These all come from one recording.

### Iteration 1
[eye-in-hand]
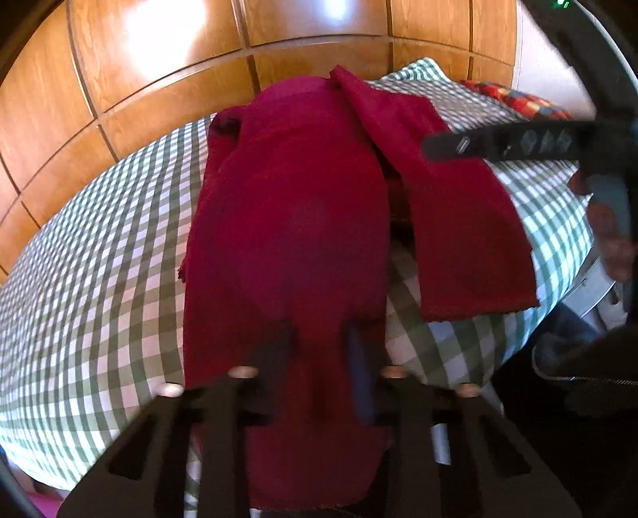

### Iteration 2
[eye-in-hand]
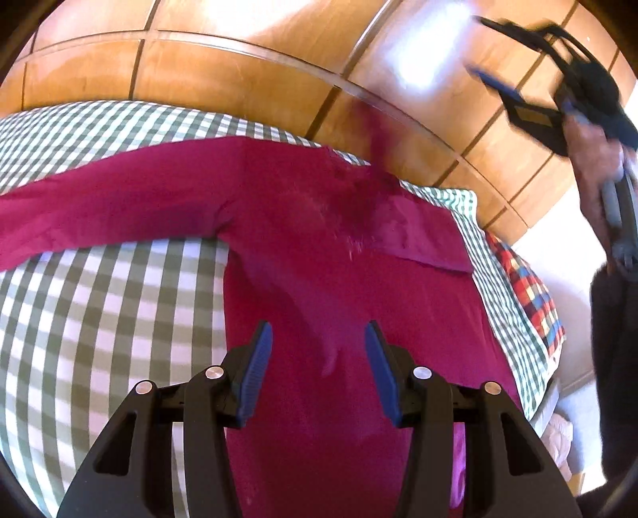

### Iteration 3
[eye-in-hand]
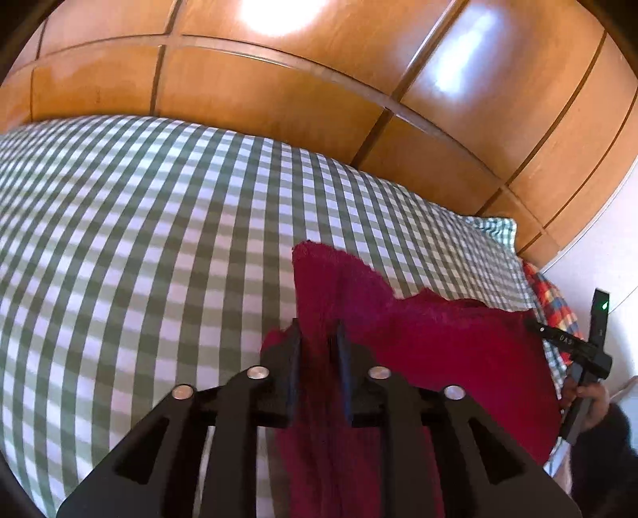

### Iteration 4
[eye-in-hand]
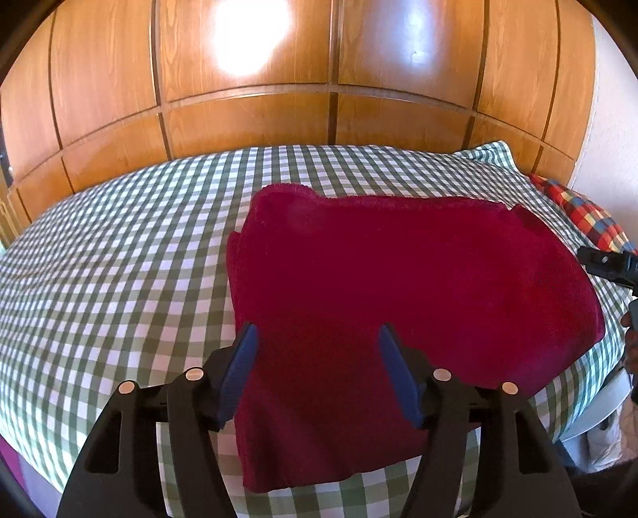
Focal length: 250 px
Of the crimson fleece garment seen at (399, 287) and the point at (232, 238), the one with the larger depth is the point at (232, 238).
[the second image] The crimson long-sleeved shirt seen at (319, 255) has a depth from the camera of 22.8 centimeters.
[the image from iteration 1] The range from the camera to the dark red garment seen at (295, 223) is 13.4 centimeters.
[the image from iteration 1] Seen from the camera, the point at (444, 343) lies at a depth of 11.6 centimeters.
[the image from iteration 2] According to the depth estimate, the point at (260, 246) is 20.3 centimeters from the camera.
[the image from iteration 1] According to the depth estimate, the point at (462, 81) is 48.5 centimeters from the camera.
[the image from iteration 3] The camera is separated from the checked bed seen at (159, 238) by 15.5 centimeters.
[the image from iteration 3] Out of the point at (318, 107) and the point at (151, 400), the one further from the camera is the point at (318, 107).
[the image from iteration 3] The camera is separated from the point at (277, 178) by 26.1 centimeters.
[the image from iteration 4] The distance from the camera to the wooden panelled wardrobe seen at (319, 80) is 40.4 centimeters.
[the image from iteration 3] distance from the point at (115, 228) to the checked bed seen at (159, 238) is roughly 4.2 centimeters
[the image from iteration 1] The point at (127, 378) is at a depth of 10.8 centimeters.
